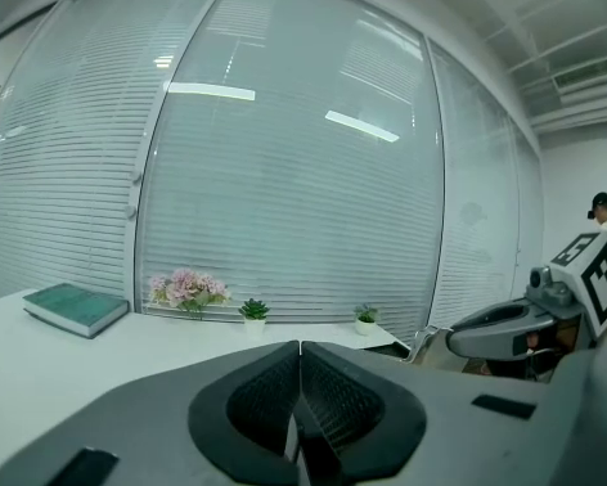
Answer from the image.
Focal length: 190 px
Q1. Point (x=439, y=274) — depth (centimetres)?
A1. 74.4 cm.

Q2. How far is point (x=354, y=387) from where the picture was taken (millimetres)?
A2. 64 mm.

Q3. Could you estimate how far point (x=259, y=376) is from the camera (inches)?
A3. 2.6 in.

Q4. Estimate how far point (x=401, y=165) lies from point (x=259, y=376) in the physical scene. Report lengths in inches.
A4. 31.1 in.

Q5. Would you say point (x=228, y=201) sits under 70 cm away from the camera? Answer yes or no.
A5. Yes.

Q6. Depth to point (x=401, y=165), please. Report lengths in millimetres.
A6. 661 mm.

